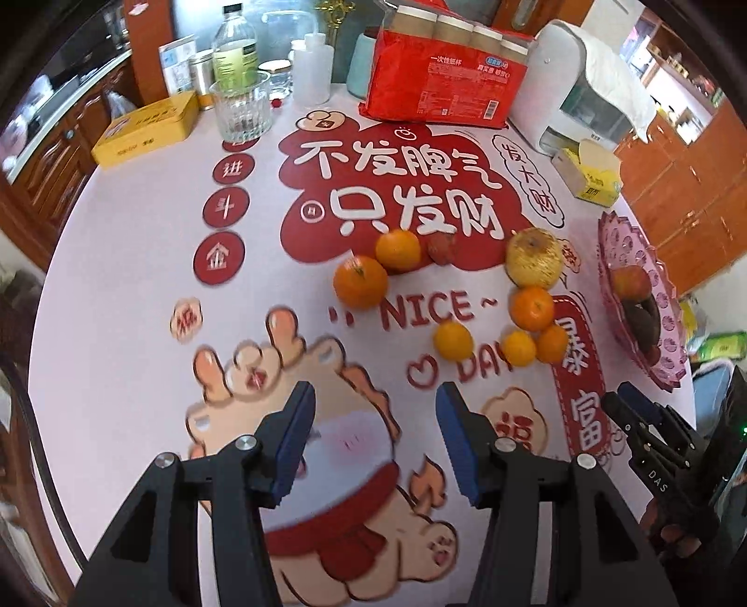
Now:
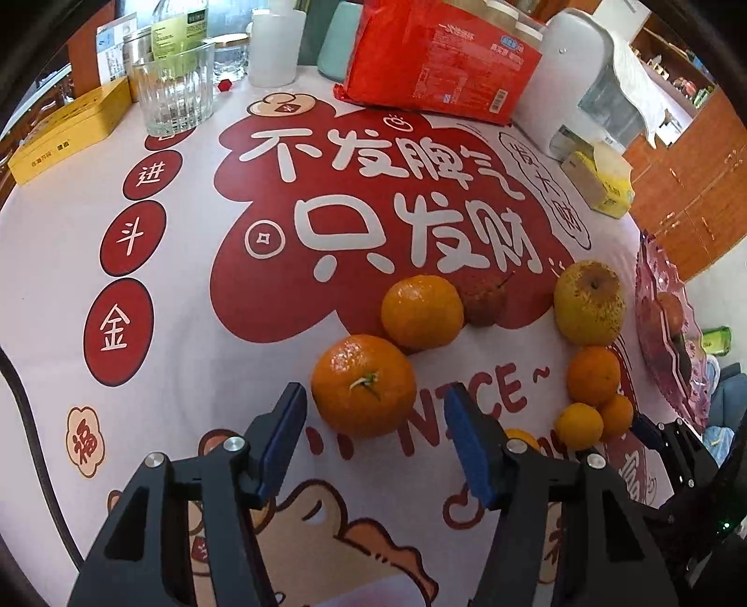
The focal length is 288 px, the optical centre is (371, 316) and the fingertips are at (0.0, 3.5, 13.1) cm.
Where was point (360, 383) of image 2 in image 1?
[356, 271]
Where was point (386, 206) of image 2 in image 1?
[388, 194]
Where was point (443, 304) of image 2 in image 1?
[409, 247]
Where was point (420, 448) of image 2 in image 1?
[394, 328]
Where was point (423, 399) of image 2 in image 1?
[398, 300]
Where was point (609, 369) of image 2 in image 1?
[542, 303]
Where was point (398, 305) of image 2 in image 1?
[384, 246]
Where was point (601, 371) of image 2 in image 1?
[534, 302]
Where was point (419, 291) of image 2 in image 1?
[394, 237]
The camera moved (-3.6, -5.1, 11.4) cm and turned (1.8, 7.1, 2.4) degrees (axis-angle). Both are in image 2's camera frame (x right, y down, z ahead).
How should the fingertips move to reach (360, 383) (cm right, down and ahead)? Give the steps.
In image 1: (356, 271)
Lens distortion: small
Corrected for the turn = (356, 271) rotated by (-1.8, -7.1, -2.4) degrees = (318, 281)
Shift in y = 281 - 383 = -102 px
Pixels from centre = 281 - 316 = -35 px
Depth = (focal length * move down - pixels from centre * move ahead) / shift = (288 * (-5.1) - (-35) * 11.4) / (-102) = (-1468.8 - (-399)) / (-102) = -1069.8 / (-102) = 10.5 cm
Right of the camera = (x - centre x) * depth / focal length = (360 - 371) * 10.5 / 288 = -0.4 cm
Down from the camera = (y - centre y) * depth / focal length = (383 - 316) * 10.5 / 288 = 2.4 cm
Offset = (right, down, depth) - fingertips = (-0.4, 2.4, 10.5) - (0.0, 3.5, 13.1) = (-0.4, -1.1, -2.6) cm
If I closed now, would that point be between the fingertips? maybe
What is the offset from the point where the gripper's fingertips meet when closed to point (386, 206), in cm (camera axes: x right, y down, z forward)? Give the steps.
In image 1: (388, 194)
Lens distortion: small
Corrected for the turn = (388, 194) rotated by (-1.8, -7.1, -2.4) degrees = (347, 205)
Shift in x = 347 - 386 = -39 px
Pixels from centre = 347 - 371 = -24 px
Depth = (focal length * move right - pixels from centre * move ahead) / shift = (288 * (-3.6) - (-24) * 11.4) / (-39) = (-1036.8 - (-273.6)) / (-39) = -763.2 / (-39) = 19.6 cm
Right of the camera: about 1.0 cm
Down from the camera: about -7.9 cm
Offset = (right, down, depth) - fingertips = (1.0, -7.9, 19.6) - (0.0, 3.5, 13.1) = (1.0, -11.4, 6.5) cm
If I closed now, would that point be between the fingertips? no
